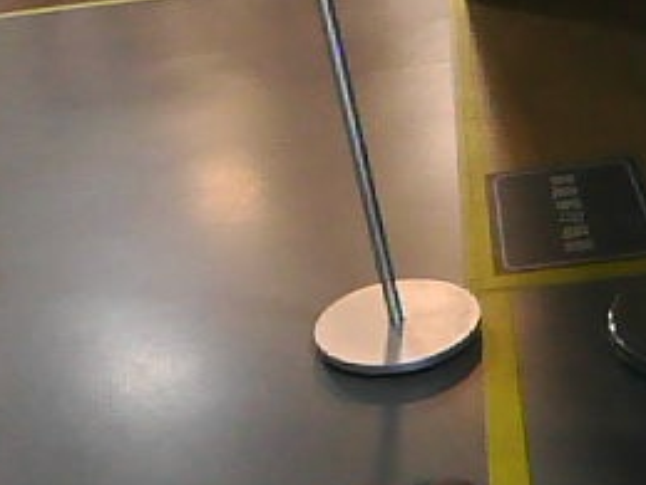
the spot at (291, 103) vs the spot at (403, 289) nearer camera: The spot at (403, 289).
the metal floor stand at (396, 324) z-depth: 1.94 meters.
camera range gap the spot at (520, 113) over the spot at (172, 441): 0.95 meters.
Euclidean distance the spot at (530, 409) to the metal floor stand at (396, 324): 0.31 meters.
